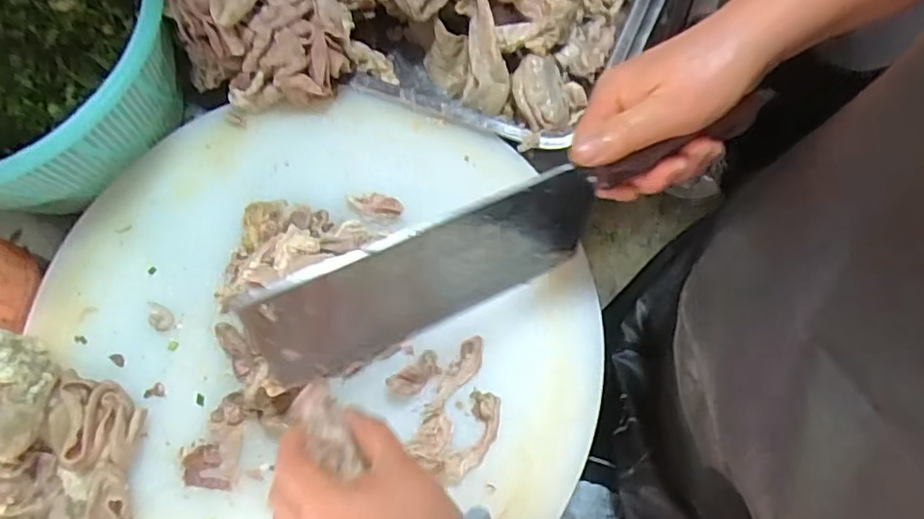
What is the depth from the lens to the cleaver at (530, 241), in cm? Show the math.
Opposite edges: (235, 311), (769, 96)
Real size parallel to the image plane ≈ 33.4 cm
Apparent size = √((769 - 235)² + (311 - 96)²) = 576 px
Focal length ≈ 620 px
Depth = focal length · real size / apparent size = 620 · 33.4 / 576 = 36.0 cm
